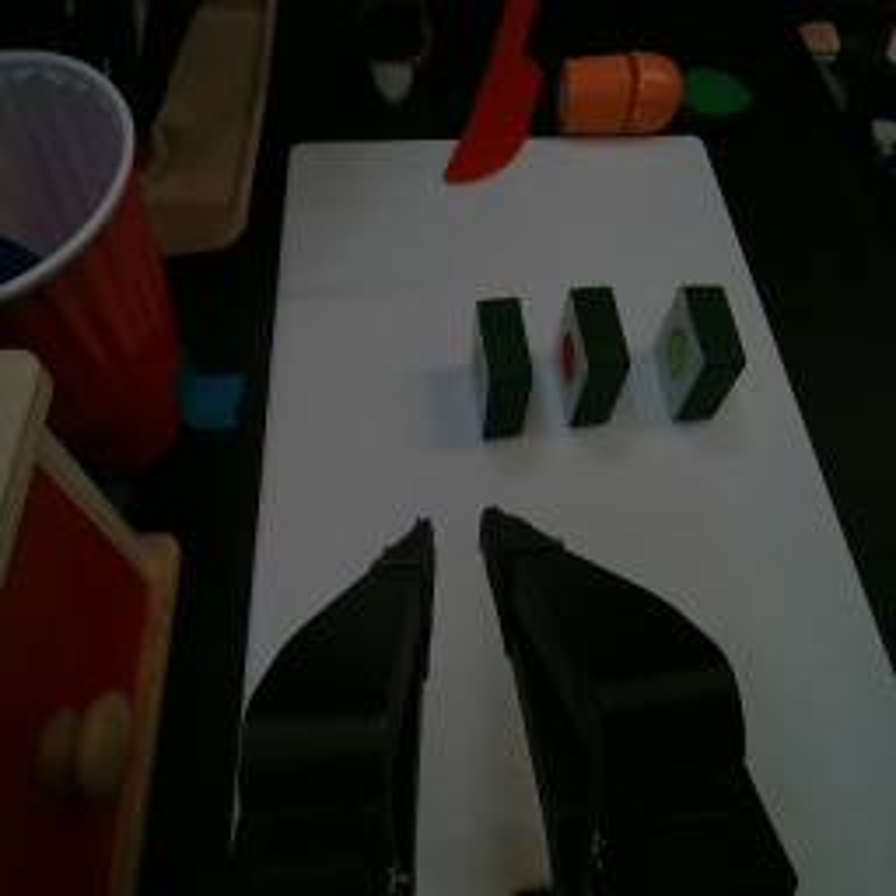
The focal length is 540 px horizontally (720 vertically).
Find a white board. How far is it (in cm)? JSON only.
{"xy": [729, 519], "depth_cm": 23.2}
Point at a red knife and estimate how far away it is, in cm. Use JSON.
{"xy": [498, 124], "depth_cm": 32.2}
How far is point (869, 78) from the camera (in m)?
0.554
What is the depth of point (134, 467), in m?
0.229
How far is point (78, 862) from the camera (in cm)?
15.8
